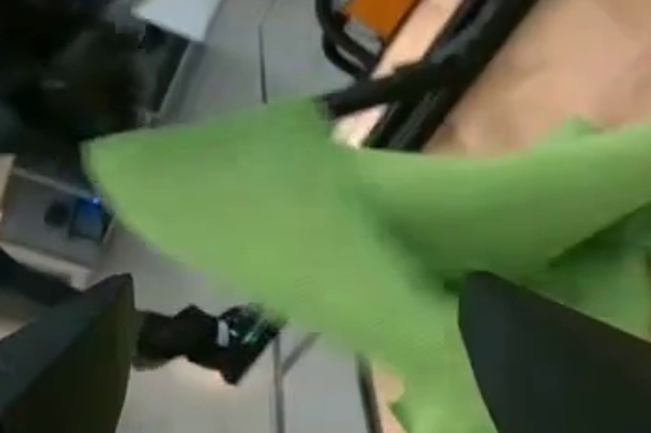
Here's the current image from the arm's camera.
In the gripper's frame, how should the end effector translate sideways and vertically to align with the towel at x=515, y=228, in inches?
right by 4.8 inches, down by 2.4 inches

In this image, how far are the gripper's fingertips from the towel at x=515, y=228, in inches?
8.5 inches

